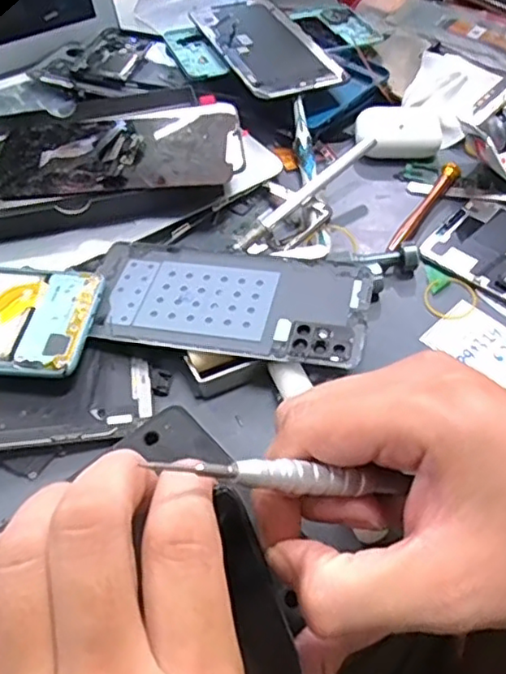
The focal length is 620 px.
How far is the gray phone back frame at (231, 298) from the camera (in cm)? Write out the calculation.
Endpoints: (102, 291), (366, 321)
Physical size ≈ 14.0 cm
Size in pixels = √((366 − 102)² + (321 − 291)²) = 266 px
Depth = focal length × physical size / size in pixels = 620 × 14.0 / 266 = 32.6 cm
